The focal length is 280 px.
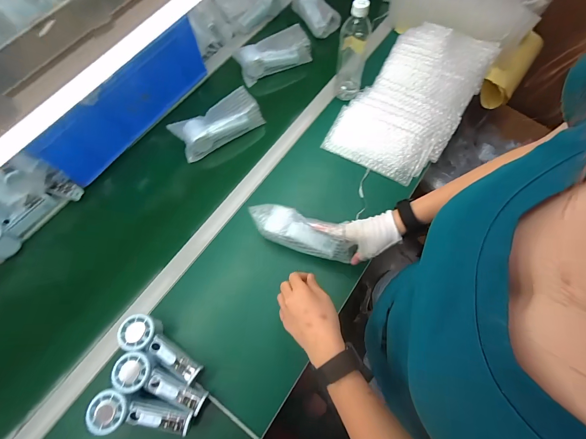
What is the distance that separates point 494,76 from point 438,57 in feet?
0.577

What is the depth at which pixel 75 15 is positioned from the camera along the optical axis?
22.4 centimetres

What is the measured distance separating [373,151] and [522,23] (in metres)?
0.442

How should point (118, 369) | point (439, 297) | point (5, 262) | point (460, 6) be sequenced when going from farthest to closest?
point (460, 6)
point (5, 262)
point (118, 369)
point (439, 297)

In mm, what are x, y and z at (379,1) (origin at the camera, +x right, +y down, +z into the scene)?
(361, -904, 1157)

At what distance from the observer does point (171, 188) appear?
2.860ft

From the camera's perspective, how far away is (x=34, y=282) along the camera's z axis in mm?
679

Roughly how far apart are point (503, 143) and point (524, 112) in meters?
0.188

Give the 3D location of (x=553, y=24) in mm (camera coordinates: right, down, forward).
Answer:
(794, -596, 849)

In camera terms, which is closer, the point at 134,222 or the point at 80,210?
the point at 80,210

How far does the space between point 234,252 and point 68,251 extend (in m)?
0.451

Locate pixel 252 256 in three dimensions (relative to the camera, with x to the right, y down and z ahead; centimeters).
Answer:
(-8.8, 8.2, 61.5)

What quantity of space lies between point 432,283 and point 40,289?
2.917 ft

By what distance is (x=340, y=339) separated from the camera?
0.348 meters

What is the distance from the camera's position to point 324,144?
2.228ft

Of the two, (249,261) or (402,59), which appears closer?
(249,261)

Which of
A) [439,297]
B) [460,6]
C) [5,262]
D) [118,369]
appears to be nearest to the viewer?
[439,297]

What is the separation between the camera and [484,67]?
0.663 meters

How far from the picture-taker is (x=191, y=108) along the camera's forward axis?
80.0 cm

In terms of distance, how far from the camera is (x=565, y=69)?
90.3 cm

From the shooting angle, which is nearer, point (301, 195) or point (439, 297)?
point (439, 297)

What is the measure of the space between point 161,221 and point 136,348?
1.544 feet

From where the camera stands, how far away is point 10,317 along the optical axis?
2.211 ft
